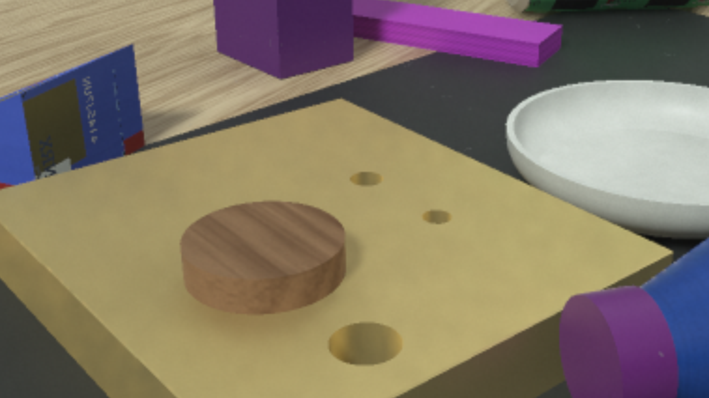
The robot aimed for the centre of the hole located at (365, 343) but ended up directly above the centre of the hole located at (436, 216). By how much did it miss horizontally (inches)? 2.5 in
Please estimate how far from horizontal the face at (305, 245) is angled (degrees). 0 deg
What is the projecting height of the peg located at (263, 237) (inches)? 0.4 in
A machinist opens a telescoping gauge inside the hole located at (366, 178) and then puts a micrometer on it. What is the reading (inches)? 0.4 in
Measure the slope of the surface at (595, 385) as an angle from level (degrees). 90 deg
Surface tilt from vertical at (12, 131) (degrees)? 0 deg
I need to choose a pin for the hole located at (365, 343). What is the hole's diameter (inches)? 0.7 in
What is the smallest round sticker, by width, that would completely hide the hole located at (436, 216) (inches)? 0.3 in
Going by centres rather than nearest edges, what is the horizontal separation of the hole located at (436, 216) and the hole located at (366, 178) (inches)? 1.3 in
